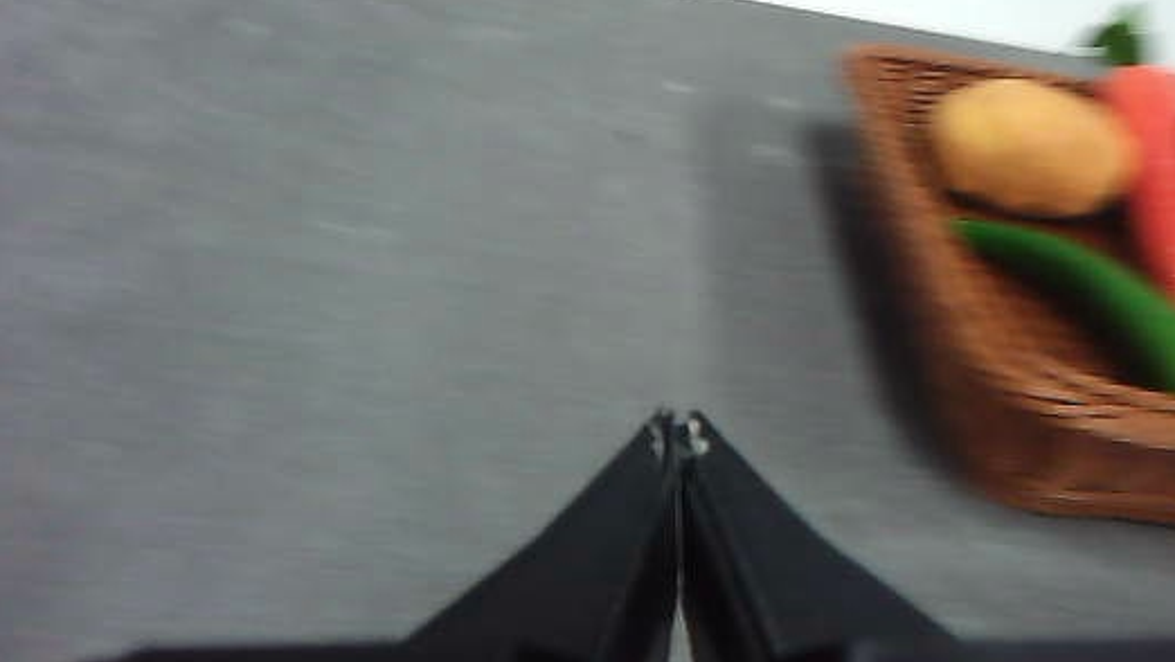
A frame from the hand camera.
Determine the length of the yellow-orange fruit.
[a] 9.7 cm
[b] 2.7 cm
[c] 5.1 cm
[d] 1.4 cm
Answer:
a
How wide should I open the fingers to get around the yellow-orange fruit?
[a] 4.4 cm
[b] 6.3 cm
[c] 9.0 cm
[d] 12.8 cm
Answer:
b
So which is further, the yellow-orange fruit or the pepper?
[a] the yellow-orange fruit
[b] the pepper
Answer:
a
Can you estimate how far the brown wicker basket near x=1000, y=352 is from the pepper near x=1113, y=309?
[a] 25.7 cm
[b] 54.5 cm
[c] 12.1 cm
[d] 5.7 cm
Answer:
c
